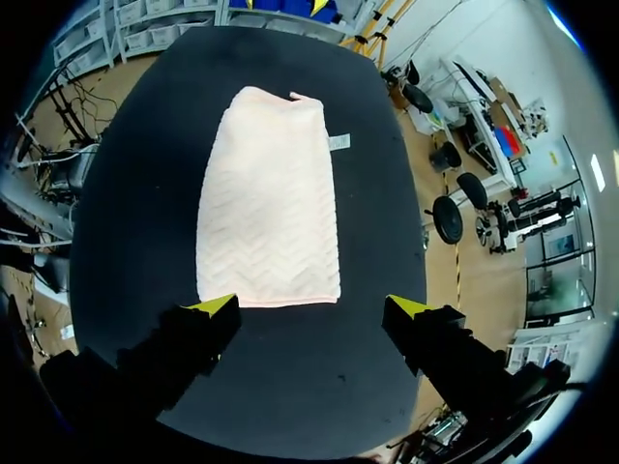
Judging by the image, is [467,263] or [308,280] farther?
[467,263]

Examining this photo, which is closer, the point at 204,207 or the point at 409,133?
the point at 204,207

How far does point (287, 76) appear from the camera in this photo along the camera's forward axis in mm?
375

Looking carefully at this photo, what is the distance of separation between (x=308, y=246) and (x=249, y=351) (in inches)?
6.86

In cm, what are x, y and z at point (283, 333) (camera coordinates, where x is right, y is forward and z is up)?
(-4.3, 26.1, -14.9)

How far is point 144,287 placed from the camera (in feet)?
0.683

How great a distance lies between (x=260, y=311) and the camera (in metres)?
0.259

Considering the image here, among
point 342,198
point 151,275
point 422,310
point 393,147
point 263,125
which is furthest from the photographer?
point 393,147

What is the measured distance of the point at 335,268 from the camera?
281mm

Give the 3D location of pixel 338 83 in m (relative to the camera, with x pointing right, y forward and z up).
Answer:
(0.063, 0.422, 0.373)

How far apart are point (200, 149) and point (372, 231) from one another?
0.327m

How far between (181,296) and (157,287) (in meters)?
0.041

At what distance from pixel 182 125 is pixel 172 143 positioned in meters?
0.043

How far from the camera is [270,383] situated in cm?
23.3

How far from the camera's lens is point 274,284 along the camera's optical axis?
243 millimetres

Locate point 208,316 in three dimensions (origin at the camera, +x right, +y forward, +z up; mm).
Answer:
(-45, 73, -37)

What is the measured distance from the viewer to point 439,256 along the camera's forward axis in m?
1.379

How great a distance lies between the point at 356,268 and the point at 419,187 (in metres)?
1.405

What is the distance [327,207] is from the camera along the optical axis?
0.993 ft

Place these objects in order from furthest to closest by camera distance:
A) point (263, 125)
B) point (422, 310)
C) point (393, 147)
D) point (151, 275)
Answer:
point (393, 147)
point (263, 125)
point (151, 275)
point (422, 310)

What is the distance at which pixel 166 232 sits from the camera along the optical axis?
0.239 metres

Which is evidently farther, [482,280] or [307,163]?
[482,280]

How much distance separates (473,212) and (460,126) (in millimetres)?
1117
